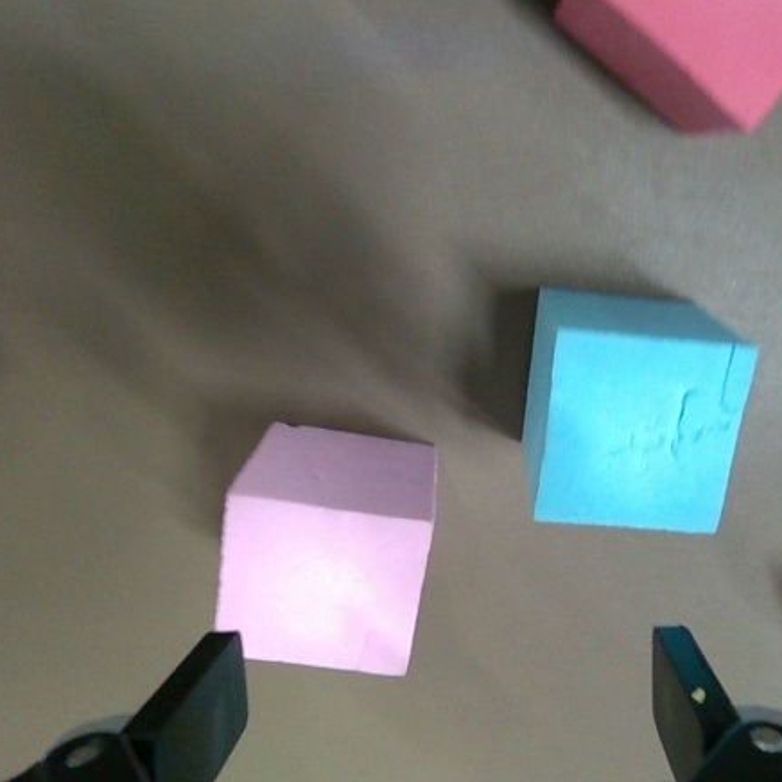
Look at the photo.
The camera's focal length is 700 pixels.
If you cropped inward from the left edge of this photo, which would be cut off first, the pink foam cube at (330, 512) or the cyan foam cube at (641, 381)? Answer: the pink foam cube
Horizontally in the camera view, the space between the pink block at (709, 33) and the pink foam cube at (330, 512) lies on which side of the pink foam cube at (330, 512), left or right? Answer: right
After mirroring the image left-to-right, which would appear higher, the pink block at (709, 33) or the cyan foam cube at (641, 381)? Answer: the pink block
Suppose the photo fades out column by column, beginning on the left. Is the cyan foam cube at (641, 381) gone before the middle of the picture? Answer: no
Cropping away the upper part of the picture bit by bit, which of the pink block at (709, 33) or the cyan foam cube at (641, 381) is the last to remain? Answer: the cyan foam cube
